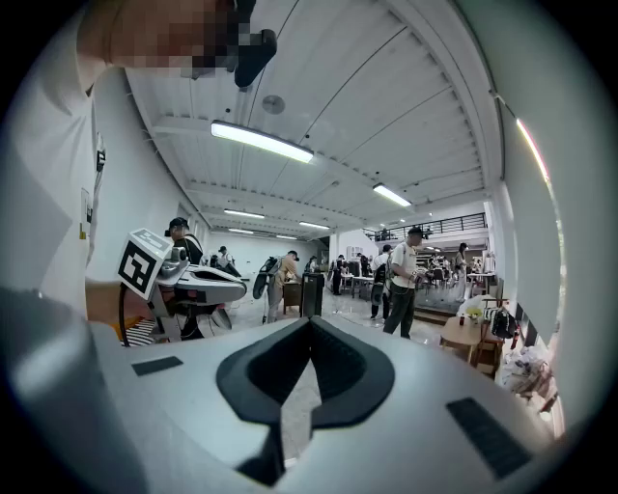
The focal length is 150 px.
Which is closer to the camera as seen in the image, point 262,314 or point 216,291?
point 216,291

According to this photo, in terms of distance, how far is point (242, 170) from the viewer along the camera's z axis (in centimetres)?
248.8

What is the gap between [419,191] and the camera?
280.3 centimetres

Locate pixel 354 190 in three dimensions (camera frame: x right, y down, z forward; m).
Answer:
(0.968, -1.222, 3.170)

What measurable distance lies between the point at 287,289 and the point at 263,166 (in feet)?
8.992

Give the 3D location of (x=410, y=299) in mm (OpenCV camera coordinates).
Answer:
(1443, 830, 1824)

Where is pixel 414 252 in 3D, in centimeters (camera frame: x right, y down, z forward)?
(151.8, 13.3, 190.4)

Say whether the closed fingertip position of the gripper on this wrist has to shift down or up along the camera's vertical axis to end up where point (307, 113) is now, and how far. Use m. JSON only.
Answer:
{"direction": "up", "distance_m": 1.550}

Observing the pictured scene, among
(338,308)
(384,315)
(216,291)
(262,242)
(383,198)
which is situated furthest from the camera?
(262,242)

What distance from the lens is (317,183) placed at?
9.786ft

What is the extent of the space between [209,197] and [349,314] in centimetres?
505.4

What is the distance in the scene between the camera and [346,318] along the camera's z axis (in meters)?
3.152

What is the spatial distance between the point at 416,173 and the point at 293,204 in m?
3.070

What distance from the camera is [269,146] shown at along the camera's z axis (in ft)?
4.748

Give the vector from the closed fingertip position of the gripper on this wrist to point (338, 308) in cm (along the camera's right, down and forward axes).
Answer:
(73.9, 180.8, 380.9)

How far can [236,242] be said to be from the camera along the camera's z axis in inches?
192.77

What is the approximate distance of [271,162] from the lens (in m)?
2.299

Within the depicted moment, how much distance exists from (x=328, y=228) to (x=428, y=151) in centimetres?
405.0

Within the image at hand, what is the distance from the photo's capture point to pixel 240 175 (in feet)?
8.726

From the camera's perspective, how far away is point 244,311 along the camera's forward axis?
3.168 m

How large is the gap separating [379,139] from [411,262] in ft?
5.841

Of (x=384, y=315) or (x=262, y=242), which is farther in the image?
(x=262, y=242)

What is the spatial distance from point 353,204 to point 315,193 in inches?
47.42

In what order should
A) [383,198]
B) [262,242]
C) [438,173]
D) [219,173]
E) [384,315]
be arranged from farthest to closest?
1. [262,242]
2. [383,198]
3. [384,315]
4. [219,173]
5. [438,173]

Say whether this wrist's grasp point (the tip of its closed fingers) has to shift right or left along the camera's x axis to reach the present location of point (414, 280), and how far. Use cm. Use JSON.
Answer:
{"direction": "right", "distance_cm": 130.1}

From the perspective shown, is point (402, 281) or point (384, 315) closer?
point (402, 281)

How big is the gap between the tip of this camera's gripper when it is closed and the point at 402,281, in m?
2.198
